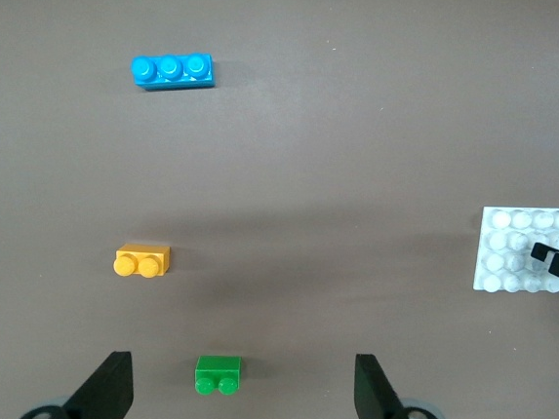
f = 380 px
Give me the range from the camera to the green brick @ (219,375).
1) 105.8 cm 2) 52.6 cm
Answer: 2)
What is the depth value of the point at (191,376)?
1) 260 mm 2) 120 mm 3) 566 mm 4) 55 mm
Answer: 3)
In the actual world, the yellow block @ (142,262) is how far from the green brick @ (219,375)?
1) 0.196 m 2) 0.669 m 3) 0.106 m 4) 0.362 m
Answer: 1)
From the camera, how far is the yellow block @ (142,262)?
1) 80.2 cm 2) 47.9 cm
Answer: 2)
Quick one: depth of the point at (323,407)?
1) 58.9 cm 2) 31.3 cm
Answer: 1)
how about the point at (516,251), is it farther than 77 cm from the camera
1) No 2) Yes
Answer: 1)
